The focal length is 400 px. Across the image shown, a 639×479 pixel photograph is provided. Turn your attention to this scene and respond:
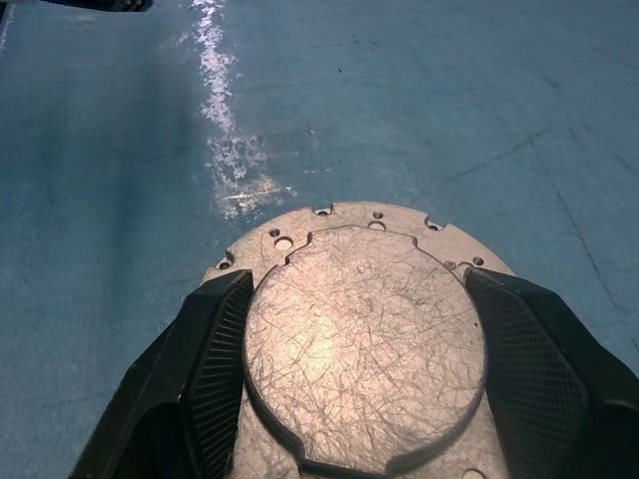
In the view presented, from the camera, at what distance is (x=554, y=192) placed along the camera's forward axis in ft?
0.583

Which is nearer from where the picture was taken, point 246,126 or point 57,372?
point 57,372

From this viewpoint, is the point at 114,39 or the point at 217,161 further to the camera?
the point at 114,39

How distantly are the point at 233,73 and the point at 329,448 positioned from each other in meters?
0.205

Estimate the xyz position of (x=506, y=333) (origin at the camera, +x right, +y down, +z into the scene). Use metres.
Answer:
(0.039, 0.019, 0.081)

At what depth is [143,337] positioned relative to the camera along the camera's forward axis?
134 millimetres

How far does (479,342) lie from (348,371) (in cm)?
3.0

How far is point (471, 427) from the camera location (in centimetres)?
8.0

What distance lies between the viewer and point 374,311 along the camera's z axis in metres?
0.090

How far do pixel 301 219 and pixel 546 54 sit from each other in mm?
213

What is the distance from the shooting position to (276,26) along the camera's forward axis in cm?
24.8

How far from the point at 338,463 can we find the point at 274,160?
13.9 centimetres

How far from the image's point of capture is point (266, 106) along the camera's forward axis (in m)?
0.205

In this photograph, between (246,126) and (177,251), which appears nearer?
(177,251)

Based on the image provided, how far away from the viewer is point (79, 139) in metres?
0.186

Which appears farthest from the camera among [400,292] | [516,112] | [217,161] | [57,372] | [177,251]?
[516,112]

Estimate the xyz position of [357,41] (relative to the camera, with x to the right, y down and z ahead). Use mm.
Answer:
(23, -123, 239)

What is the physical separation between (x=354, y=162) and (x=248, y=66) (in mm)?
94

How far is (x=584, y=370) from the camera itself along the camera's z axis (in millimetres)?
62

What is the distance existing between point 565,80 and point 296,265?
0.215m

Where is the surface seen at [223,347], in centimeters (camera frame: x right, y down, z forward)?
(-1.9, 2.1, 7.7)

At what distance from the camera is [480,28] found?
25.1 cm

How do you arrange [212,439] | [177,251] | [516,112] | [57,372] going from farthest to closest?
[516,112] > [177,251] > [57,372] > [212,439]
